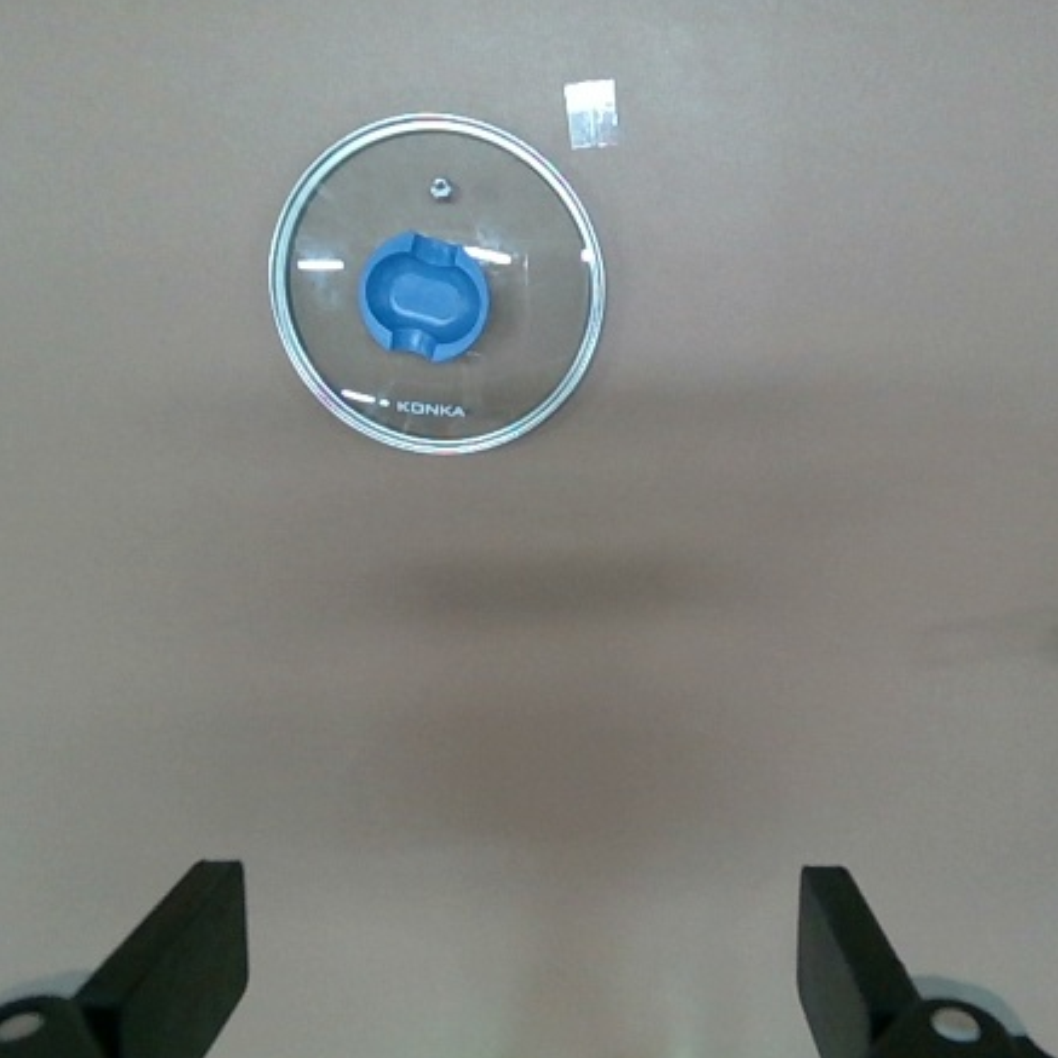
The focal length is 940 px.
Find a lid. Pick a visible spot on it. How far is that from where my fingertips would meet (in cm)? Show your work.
Where the fingertips would meet: at (527, 883), depth ≈ 16.4 cm
Lid: at (439, 282), depth ≈ 44.7 cm
Forward = object depth − fingertip depth = 44.7 − 16.4 = 28.3 cm
Right of the fingertips ≈ -6.0 cm
Down from the fingertips ≈ -18.0 cm
Distance = √(forward² + right² + down²) = √(28.3² + (-6.0)² + (-18.0)²) = 34.1 cm
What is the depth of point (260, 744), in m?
0.567
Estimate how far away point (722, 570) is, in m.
0.538
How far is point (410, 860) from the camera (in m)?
0.597
